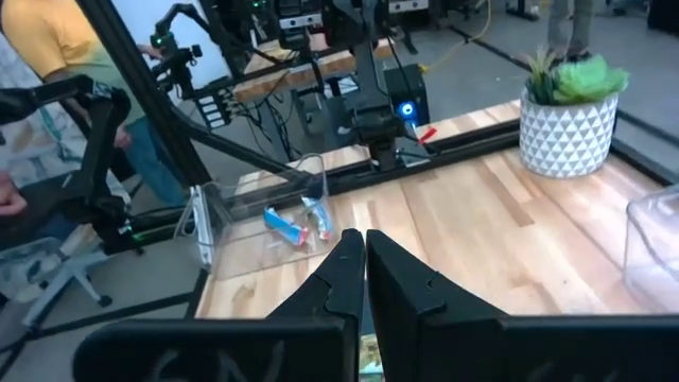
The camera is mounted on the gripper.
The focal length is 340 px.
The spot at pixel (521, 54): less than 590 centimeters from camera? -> yep
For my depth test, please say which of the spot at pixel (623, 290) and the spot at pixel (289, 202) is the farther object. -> the spot at pixel (289, 202)
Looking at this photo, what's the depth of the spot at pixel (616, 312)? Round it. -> 38 centimeters
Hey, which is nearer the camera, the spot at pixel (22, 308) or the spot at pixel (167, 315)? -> the spot at pixel (167, 315)
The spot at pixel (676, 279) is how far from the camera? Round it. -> 39 centimeters
